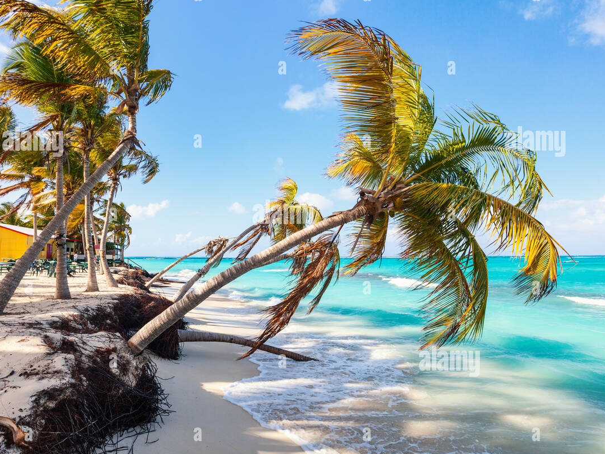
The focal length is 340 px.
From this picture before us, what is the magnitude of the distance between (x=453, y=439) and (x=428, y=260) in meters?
2.98

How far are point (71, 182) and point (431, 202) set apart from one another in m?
18.8

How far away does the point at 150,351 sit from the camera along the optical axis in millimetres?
7342

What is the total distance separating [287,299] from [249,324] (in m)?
11.5

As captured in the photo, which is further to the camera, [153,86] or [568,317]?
[568,317]

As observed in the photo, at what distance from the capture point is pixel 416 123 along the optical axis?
5096 millimetres

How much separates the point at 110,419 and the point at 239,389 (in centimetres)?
327

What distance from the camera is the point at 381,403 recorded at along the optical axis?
678cm

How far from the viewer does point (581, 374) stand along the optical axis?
412 inches

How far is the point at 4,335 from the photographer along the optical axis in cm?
450

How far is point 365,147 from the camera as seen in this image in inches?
224

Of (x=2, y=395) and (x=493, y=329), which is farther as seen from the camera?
(x=493, y=329)

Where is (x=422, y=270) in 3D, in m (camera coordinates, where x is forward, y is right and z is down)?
(5.65, 1.98, 0.73)

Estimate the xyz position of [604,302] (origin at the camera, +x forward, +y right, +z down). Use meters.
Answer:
(26.18, 22.44, 5.67)

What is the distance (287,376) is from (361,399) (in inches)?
75.8

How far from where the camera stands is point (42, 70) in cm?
820

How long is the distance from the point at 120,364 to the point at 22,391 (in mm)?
1208

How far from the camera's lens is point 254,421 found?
5370 mm

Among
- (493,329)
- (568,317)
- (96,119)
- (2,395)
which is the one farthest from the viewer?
(568,317)

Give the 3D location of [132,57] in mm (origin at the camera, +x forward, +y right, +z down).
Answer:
(6739, -3427, -3397)

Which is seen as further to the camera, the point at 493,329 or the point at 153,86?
the point at 493,329

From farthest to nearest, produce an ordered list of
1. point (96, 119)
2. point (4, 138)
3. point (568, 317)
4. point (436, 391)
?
point (568, 317) > point (4, 138) > point (96, 119) > point (436, 391)

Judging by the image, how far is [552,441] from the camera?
5924 millimetres
